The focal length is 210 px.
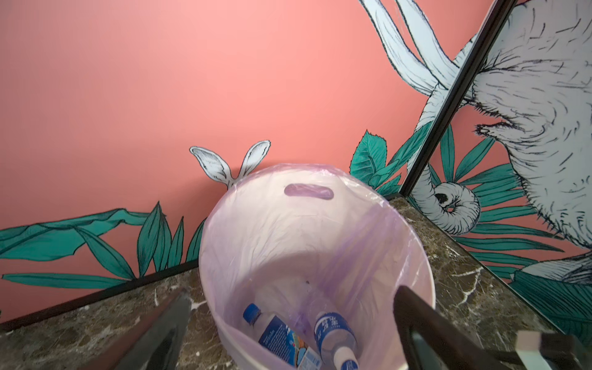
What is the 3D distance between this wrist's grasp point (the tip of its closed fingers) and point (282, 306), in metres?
0.416

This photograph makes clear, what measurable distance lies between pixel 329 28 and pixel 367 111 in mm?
223

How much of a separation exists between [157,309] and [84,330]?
524 millimetres

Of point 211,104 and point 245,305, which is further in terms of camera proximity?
point 245,305

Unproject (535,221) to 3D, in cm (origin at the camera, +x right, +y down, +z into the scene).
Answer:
(63.0, 10.5, 53.2)

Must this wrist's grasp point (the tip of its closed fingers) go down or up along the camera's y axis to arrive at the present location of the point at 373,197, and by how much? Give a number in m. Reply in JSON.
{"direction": "up", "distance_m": 0.023}

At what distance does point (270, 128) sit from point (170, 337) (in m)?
0.401

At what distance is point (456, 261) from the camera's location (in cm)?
59.9

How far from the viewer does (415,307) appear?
0.080 meters

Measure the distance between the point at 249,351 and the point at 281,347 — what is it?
21.0cm

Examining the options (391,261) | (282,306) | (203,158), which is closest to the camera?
(391,261)

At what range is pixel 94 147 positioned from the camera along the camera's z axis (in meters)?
0.328

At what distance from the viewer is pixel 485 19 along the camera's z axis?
0.530 meters

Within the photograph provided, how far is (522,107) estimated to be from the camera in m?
0.515

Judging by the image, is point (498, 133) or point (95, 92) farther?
point (498, 133)

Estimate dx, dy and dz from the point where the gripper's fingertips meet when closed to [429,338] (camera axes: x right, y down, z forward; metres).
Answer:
(0.049, 0.001, -0.022)

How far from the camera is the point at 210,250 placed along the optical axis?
0.764 feet

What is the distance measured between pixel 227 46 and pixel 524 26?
68.6 centimetres

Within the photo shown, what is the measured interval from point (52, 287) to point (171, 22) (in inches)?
20.95

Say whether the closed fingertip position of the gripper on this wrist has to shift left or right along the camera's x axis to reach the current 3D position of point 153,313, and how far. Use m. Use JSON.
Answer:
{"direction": "left", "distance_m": 0.049}

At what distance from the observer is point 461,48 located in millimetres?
556

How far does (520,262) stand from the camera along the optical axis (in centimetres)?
57.2

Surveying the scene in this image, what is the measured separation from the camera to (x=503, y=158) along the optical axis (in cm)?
56.5

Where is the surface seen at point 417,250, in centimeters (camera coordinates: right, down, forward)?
(15.3, 8.0, 24.9)

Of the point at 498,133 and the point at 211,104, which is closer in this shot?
the point at 211,104

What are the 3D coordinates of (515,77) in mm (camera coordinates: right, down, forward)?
(565, -235, 517)

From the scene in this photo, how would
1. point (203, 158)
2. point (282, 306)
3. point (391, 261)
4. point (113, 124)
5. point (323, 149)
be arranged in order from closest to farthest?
point (391, 261), point (113, 124), point (203, 158), point (282, 306), point (323, 149)
